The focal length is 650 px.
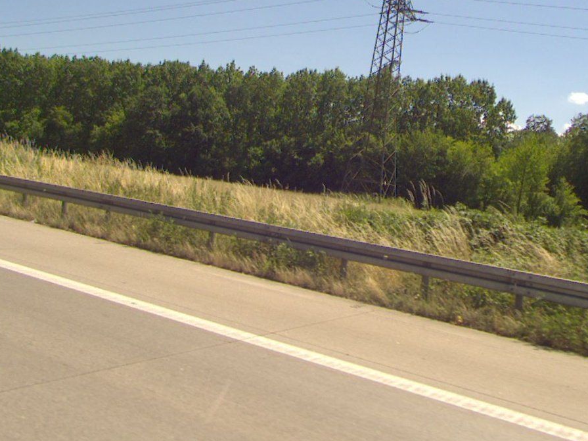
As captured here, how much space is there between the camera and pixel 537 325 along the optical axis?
801 cm

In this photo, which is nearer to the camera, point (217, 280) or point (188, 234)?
point (217, 280)

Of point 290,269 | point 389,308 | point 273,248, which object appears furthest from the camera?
point 273,248

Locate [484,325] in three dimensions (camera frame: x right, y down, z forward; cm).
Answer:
(242, 128, 823)

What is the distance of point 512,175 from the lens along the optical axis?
78011 mm

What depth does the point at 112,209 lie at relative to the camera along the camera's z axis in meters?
12.6

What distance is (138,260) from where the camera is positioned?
9889 millimetres

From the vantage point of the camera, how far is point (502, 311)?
27.5 feet

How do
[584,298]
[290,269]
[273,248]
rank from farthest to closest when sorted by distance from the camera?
[273,248] → [290,269] → [584,298]

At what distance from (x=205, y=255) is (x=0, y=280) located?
13.3 ft

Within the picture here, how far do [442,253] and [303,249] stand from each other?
220cm

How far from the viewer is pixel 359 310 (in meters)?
8.30

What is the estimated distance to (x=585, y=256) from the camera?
1069cm

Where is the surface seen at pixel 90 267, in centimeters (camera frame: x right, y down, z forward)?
(-270, 59, 875)

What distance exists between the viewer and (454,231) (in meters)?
11.0

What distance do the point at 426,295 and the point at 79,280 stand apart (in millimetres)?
4519

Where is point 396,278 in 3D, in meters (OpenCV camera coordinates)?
(1.53, 0.83, 9.70)

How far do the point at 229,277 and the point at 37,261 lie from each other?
8.48ft

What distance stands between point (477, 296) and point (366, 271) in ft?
6.86

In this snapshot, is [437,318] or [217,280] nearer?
[437,318]

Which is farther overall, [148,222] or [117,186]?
[117,186]

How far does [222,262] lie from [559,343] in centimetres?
526

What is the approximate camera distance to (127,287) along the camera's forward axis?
7.76 metres
